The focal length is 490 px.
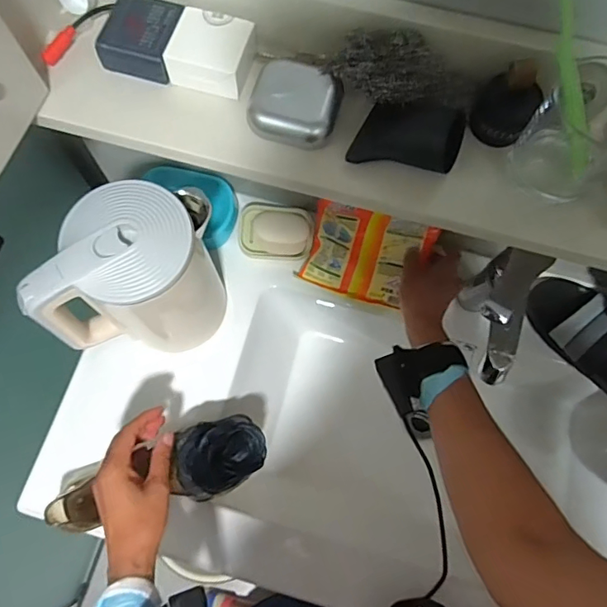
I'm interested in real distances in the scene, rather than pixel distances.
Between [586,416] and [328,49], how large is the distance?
65.4cm

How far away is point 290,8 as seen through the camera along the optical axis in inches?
15.62

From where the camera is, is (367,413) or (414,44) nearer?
(414,44)

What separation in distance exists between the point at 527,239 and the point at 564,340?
341 mm

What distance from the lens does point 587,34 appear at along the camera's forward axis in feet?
1.268

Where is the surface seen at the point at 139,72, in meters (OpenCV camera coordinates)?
(-0.136, -0.192, 0.400)

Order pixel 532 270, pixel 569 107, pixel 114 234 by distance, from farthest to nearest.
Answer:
pixel 532 270
pixel 114 234
pixel 569 107

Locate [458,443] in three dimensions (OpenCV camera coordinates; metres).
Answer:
(0.147, 0.133, 0.473)

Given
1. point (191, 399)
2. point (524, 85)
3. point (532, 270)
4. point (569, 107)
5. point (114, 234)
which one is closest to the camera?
point (569, 107)

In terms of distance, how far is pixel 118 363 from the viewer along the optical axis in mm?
661

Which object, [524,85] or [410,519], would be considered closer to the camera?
[524,85]

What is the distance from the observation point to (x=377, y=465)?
743 millimetres

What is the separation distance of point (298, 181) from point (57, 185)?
488mm

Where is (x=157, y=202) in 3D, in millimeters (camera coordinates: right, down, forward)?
(-143, -99, 474)

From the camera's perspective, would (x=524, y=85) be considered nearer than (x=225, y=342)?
Yes

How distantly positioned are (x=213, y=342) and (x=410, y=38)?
46.2 cm

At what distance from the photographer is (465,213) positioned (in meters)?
0.397

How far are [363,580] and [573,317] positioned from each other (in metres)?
0.455

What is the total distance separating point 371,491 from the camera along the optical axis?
73.4cm

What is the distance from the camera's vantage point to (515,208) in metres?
0.390

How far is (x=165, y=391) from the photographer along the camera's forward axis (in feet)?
2.154

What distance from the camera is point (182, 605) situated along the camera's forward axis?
1.462 ft

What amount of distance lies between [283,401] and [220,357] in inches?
5.82
